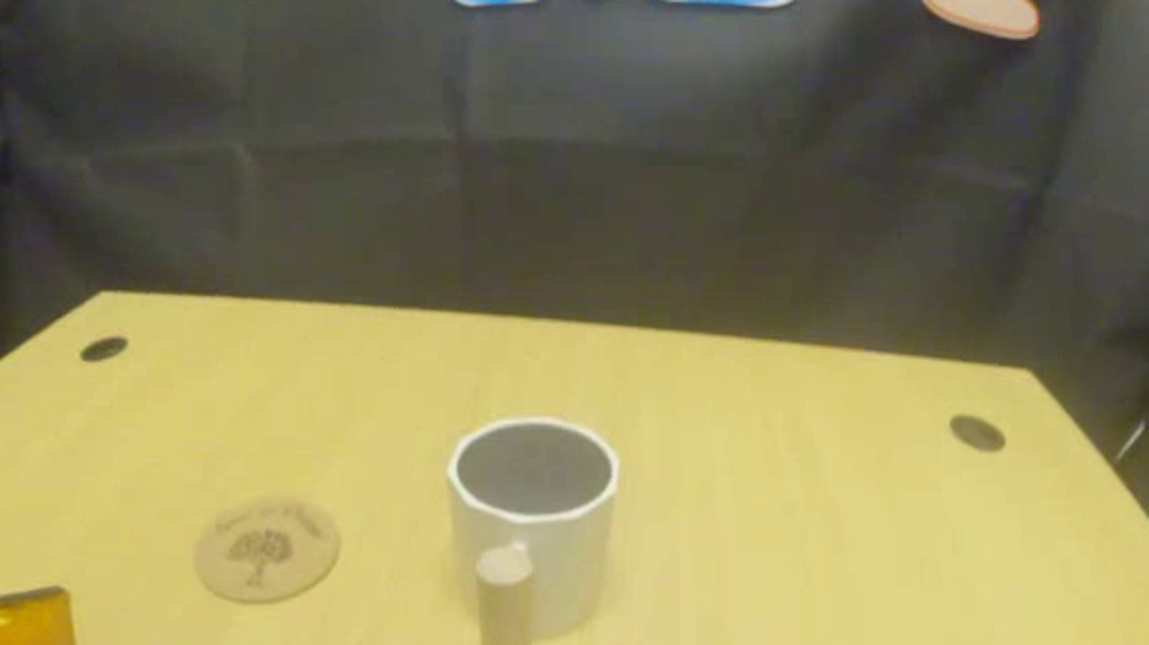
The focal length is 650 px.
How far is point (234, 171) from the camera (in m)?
0.724
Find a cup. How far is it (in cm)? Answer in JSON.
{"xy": [534, 471], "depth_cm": 34.0}
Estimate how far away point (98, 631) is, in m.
0.272
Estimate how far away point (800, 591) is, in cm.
34.3
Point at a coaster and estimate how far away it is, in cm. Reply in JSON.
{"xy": [264, 546], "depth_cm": 34.7}
